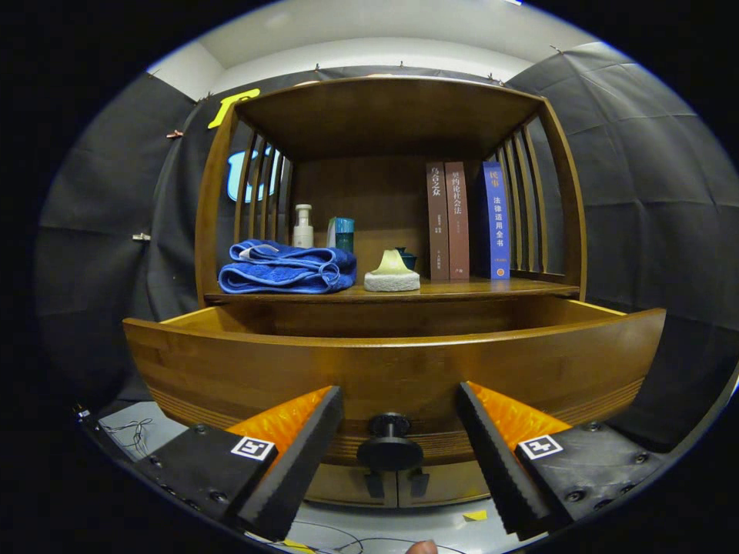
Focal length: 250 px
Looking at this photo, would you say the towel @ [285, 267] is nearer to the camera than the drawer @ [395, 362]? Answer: No.
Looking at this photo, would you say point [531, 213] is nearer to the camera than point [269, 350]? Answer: No.
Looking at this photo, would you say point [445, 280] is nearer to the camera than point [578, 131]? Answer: Yes.
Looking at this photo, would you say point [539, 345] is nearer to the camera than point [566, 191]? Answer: Yes.
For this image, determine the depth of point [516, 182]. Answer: About 44.2 centimetres.
